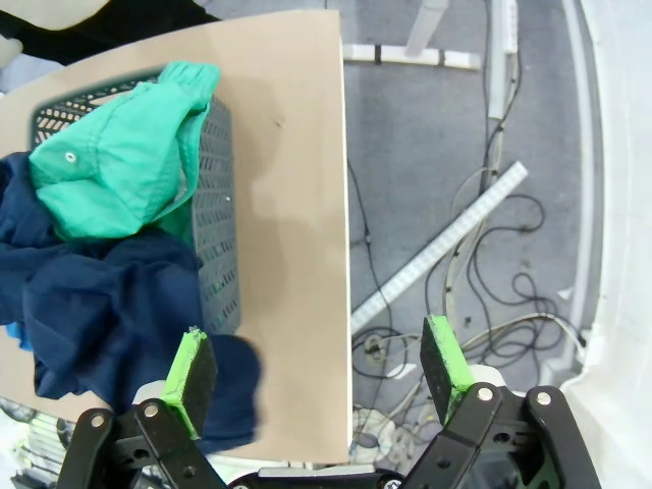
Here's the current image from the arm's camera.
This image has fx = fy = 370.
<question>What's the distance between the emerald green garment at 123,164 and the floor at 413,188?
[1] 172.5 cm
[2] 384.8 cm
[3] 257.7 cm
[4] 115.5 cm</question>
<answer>4</answer>
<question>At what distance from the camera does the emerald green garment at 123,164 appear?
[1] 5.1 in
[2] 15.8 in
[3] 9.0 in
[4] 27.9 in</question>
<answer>3</answer>
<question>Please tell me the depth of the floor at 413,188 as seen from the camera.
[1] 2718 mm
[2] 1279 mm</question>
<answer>2</answer>
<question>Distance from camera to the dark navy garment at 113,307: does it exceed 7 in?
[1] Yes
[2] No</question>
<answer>1</answer>
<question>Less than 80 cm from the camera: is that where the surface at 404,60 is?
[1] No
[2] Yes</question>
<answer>1</answer>
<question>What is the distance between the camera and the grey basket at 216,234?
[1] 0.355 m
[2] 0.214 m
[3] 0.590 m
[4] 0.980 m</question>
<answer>1</answer>
